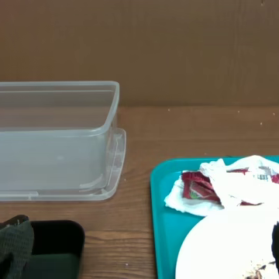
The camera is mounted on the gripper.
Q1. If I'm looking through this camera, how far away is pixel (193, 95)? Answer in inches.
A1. roughly 23.6 inches

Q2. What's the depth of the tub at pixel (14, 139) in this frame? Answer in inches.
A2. roughly 12.1 inches

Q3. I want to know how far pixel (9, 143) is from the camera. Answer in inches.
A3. roughly 12.3 inches

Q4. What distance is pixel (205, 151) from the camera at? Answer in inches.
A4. roughly 17.2 inches

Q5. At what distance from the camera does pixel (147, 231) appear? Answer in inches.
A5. roughly 11.6 inches

